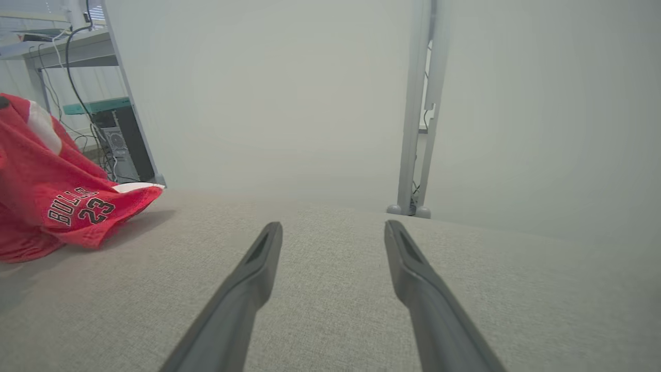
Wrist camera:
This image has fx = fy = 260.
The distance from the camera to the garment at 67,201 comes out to 306 millimeters.
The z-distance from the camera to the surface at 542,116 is 496 millimeters.
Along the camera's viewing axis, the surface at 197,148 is 883 millimeters out.
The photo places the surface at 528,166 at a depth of 542 millimeters.
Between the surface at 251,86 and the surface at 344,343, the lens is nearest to the surface at 344,343.
